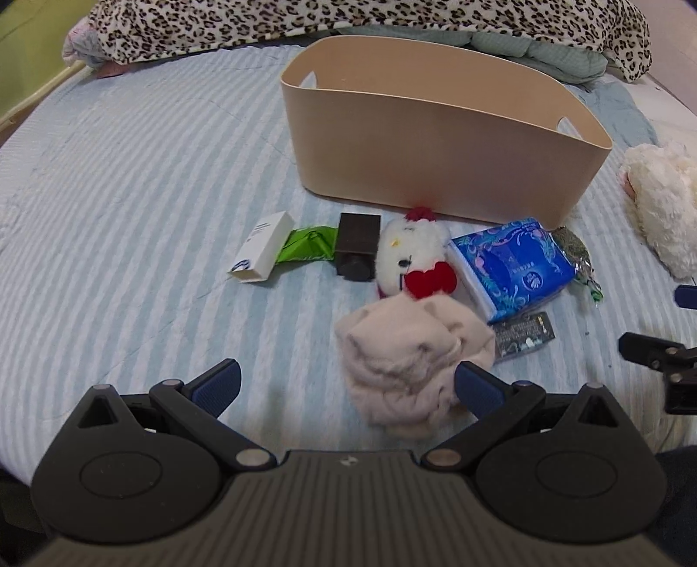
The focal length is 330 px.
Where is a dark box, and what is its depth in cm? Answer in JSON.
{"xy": [357, 253], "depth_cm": 23.0}
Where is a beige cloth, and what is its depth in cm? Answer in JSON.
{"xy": [409, 366], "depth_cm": 14.7}
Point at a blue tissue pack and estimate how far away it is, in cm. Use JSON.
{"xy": [512, 266], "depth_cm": 21.6}
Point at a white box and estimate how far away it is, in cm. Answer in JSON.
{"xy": [261, 251], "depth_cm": 23.2}
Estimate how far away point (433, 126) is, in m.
0.208
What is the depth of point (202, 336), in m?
0.221
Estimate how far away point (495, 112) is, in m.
0.350
